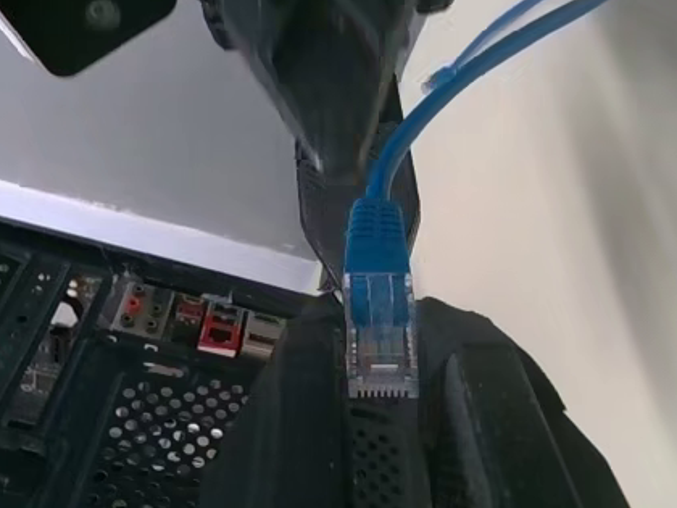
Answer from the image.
Operator: Tell me how far it is between pixel (324, 326) and pixel (263, 326). I need it in centimeters.
Robot: 25.7 cm
Operator: please estimate depth for pixel (426, 405)
I need it in centimeters.
Robot: 8.2 cm
Operator: What depth would a depth sensor at the camera report for pixel (564, 173) in centimeters?
Robot: 26.4 cm
Operator: Guess how far pixel (324, 326) is from the lens. I need it in centimeters.
Robot: 8.3 cm
Operator: Of the two, pixel (660, 73) and pixel (12, 407), which one is farther back?
Robot: pixel (12, 407)
